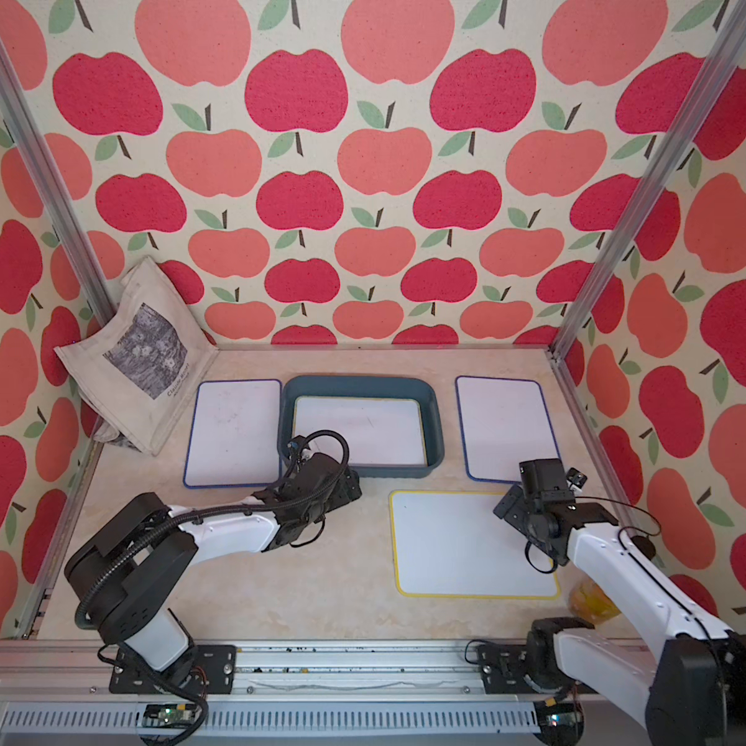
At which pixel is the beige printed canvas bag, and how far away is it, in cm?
(136, 376), 104.1 cm
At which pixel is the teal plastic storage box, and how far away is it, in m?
(377, 386), 1.068 m
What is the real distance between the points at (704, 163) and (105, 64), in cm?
106.4
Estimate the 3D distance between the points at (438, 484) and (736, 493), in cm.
48.4
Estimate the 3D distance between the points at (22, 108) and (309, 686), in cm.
110.7
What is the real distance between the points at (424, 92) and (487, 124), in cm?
13.8
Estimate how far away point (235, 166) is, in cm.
91.8
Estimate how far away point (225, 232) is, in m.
1.02
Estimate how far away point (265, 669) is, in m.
0.77
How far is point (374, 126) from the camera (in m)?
0.87
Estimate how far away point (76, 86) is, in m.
0.80
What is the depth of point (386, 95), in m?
0.83
